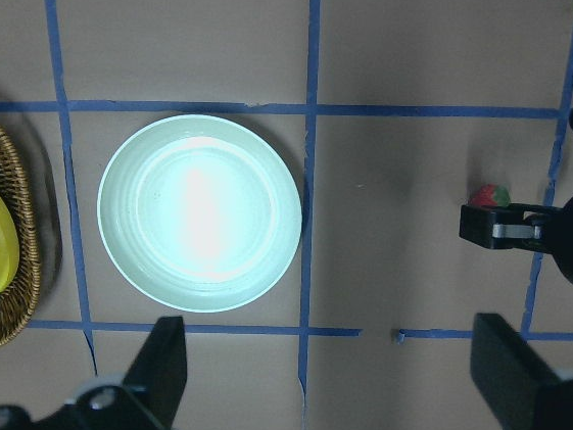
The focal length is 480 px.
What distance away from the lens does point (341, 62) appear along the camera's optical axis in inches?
17.31

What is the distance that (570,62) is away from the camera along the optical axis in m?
0.434

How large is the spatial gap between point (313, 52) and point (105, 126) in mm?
210

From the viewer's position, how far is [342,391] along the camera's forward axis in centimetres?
54.1

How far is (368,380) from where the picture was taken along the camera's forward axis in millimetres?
536

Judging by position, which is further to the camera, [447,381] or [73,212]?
[447,381]

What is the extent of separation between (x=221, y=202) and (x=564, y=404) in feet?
1.308

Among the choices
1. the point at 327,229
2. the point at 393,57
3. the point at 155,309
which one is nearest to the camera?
the point at 393,57

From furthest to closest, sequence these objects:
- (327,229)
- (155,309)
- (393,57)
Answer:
(155,309), (327,229), (393,57)

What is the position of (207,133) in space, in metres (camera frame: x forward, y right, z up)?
(0.447, -0.073, 0.076)

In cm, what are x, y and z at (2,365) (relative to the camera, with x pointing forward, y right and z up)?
(54.4, -32.1, -17.0)

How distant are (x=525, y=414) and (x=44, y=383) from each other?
56.8cm

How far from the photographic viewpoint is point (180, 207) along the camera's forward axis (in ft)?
1.564

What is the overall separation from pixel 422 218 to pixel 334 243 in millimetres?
92

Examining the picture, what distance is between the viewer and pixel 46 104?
1.504 feet

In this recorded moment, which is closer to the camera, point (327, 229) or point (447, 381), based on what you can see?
point (327, 229)

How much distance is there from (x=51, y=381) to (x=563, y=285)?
573 millimetres

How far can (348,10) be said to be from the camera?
0.427 meters

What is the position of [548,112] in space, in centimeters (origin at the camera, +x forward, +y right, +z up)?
(44.7, 24.8, 9.7)

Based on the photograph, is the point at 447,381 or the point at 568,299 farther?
the point at 447,381

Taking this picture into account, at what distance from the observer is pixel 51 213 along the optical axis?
19.28 inches

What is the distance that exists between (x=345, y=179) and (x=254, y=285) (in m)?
0.141

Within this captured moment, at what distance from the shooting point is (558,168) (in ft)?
1.514
